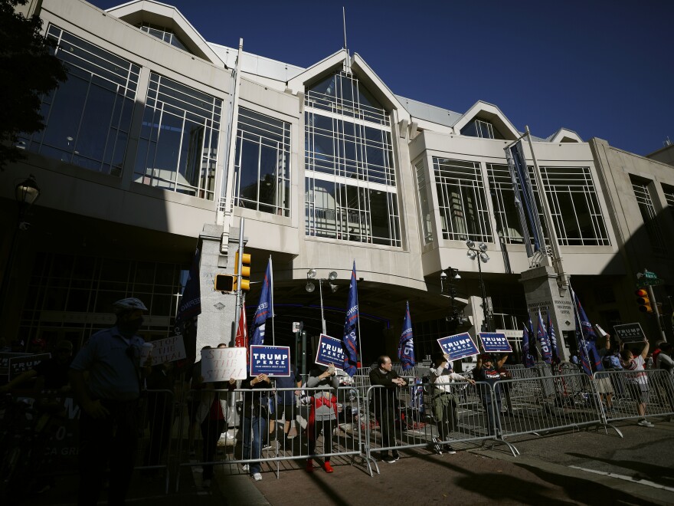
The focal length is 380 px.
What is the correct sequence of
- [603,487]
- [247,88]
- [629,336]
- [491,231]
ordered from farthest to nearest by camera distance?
[491,231], [247,88], [629,336], [603,487]

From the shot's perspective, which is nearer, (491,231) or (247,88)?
(247,88)

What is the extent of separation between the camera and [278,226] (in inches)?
714

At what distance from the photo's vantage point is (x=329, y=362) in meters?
8.94

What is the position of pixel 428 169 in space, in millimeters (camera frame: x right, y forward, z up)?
(5737, 23656, 5256)

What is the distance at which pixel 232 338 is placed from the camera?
11547 millimetres

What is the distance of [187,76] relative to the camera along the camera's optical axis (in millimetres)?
17656

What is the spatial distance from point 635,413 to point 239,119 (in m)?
19.0

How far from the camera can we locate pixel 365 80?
2542cm

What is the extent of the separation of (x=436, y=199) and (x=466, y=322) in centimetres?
784

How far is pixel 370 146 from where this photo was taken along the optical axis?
24469 mm

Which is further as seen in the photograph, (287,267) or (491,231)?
(491,231)

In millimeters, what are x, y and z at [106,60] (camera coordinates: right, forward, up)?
(-9609, 15758, 8010)

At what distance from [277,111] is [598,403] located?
60.5 ft

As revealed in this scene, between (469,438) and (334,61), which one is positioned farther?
(334,61)

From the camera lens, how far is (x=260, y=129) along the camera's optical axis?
1958 centimetres

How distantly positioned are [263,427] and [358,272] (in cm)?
1429

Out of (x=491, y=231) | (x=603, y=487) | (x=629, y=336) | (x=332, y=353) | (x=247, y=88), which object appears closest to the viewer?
(x=603, y=487)

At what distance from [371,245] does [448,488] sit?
1682cm

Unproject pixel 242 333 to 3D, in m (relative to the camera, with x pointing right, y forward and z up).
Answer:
(-2.56, 10.23, -2.17)

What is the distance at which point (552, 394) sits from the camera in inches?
457

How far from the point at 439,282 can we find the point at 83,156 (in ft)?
62.6

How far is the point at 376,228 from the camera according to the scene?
897 inches
